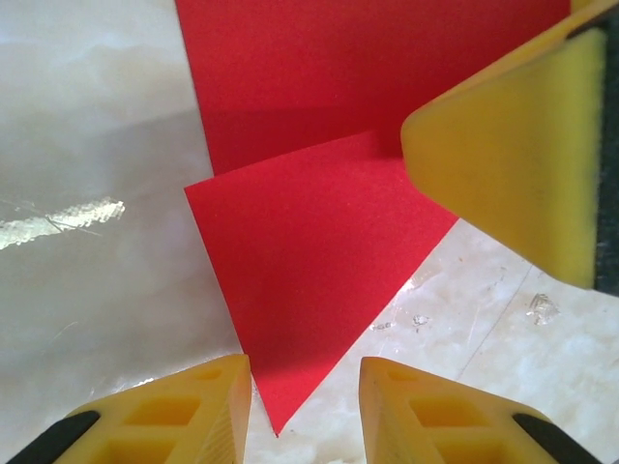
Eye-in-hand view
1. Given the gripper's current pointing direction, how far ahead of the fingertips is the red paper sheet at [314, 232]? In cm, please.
4.1
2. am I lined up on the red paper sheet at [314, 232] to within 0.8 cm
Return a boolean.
False
